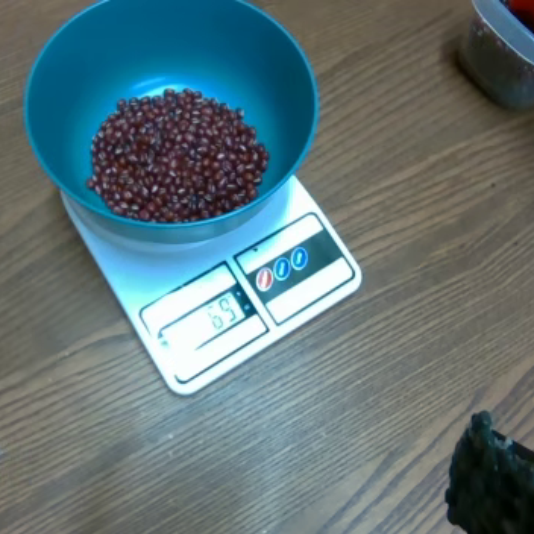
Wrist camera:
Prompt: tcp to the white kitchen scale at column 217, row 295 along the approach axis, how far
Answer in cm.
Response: 21.7 cm from the fingertips.

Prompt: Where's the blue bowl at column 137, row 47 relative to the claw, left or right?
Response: The answer is left.

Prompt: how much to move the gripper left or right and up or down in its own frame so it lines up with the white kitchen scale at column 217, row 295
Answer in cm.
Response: Move 0.7 cm to the left and 8.5 cm down.

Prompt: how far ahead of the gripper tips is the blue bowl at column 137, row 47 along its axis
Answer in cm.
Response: 29.7 cm or so.

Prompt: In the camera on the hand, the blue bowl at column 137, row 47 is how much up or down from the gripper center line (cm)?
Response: You need 6.3 cm up.

